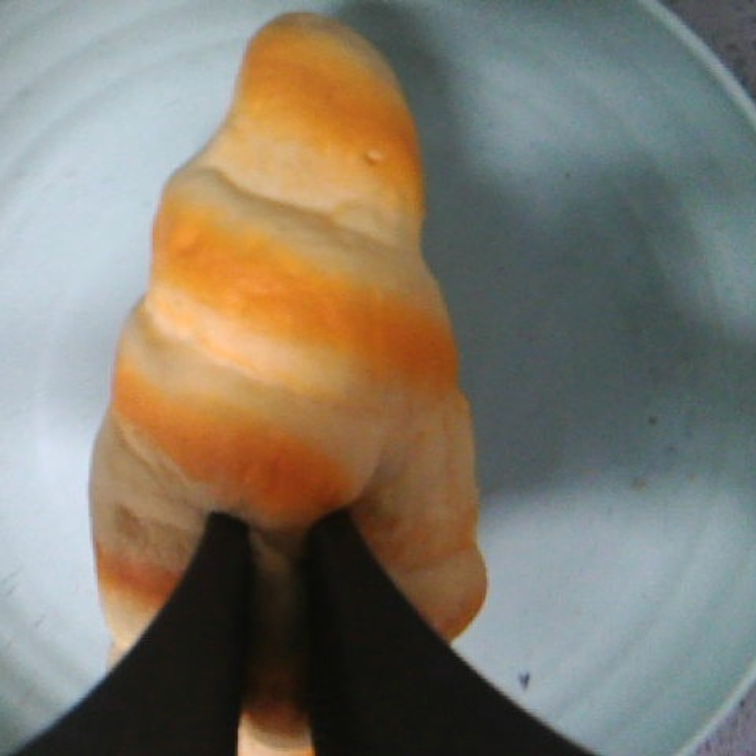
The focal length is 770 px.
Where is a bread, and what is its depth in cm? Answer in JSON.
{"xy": [285, 389], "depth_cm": 11.2}
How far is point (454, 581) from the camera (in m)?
0.13
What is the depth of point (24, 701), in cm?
17.7
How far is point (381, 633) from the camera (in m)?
0.08
